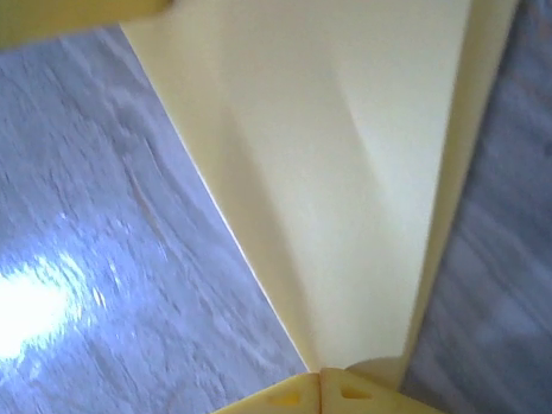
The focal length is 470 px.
* **the spot at pixel (412, 273) z distance from camera:** 75 millimetres
* **the spot at pixel (324, 13) camera depth:** 74 millimetres
* **camera depth of the spot at pixel (103, 90):** 114 millimetres
* **direct distance the spot at pixel (103, 90)–the spot at pixel (511, 268):** 96 millimetres
